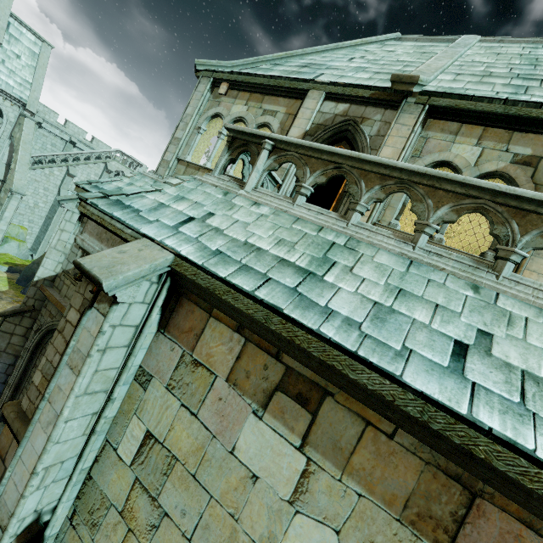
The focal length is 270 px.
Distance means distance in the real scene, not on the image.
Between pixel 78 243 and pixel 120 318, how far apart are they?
92.9 inches

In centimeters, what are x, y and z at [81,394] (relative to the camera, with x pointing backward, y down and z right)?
(-362, 164, -253)

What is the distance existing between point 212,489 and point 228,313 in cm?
215

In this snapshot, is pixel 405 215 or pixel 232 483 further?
pixel 405 215

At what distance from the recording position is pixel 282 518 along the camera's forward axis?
9.71 feet

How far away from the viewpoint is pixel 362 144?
673cm

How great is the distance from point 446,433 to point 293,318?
1631mm

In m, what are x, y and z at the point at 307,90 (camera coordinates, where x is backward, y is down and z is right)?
(-7.59, -5.06, 1.01)

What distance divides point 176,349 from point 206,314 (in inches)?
27.9

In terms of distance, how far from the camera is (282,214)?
4402 millimetres

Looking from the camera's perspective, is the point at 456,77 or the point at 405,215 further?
the point at 405,215

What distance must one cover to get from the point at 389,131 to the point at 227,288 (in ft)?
18.7

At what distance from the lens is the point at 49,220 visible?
28172mm

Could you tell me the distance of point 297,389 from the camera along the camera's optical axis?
314cm

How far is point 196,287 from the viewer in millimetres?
3785

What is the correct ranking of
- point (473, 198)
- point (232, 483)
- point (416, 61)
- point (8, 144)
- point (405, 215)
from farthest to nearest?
point (8, 144) > point (405, 215) > point (416, 61) > point (473, 198) > point (232, 483)

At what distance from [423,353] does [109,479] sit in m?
4.68

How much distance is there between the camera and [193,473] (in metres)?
3.48

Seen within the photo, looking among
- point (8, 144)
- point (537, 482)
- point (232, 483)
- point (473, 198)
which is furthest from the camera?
point (8, 144)

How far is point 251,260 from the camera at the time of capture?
365 centimetres

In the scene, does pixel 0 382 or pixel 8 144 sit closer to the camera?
pixel 0 382

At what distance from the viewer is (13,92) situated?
22562 millimetres

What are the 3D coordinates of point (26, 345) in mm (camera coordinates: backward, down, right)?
(-9164, 2506, -8262)
